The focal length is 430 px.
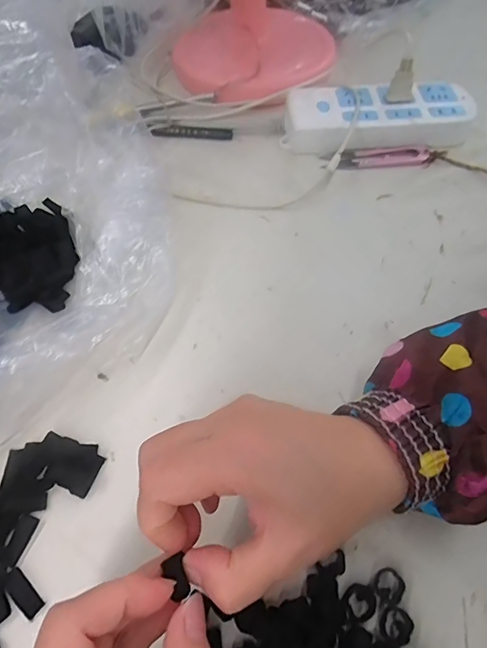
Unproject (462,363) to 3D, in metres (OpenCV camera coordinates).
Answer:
(0.108, 0.019, 0.211)

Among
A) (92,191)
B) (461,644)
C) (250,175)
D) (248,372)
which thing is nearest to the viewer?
(461,644)

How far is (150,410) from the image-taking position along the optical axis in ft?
0.962

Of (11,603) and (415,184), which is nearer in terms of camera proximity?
(11,603)

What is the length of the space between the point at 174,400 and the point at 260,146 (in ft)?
0.920

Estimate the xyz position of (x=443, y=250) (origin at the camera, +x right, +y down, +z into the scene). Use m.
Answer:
(0.165, -0.061, 0.353)

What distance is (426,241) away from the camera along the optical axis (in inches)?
14.12

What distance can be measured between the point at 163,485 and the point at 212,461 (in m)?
0.020

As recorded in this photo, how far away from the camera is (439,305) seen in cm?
32.8

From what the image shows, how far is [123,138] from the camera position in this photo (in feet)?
1.255

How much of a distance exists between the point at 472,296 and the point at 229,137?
282mm

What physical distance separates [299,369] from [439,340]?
0.099 metres

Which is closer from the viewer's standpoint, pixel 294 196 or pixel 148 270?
pixel 148 270

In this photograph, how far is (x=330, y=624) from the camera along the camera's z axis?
0.210 meters

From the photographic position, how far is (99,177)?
1.216ft

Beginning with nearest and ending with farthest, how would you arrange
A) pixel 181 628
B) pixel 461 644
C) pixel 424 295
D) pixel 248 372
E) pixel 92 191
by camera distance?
pixel 181 628 < pixel 461 644 < pixel 248 372 < pixel 424 295 < pixel 92 191

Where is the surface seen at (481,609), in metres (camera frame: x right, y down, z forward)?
(0.121, 0.146, 0.221)

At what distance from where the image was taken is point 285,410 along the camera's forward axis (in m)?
0.197

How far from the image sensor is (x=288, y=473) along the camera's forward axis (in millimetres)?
168

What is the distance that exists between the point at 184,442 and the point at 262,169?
0.314 metres

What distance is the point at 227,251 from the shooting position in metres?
0.359

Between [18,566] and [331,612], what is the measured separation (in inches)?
6.69

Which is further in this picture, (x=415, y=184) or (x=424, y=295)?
(x=415, y=184)
